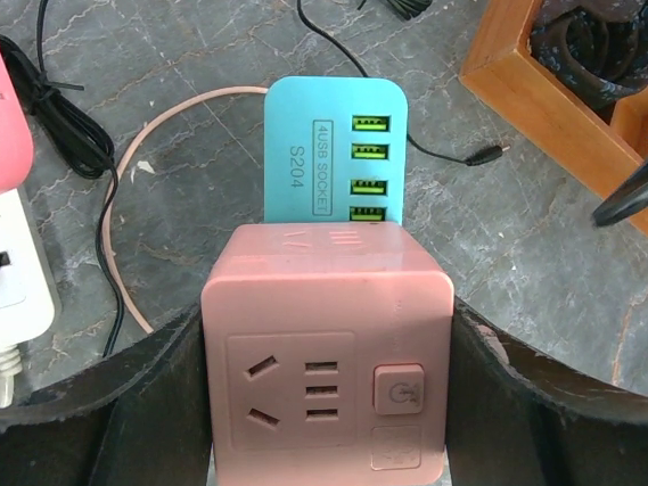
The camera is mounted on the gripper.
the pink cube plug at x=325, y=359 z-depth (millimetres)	116
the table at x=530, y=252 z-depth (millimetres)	332
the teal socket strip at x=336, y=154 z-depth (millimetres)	167
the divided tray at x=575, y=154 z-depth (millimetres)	331
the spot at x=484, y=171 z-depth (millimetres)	318
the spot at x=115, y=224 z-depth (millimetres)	223
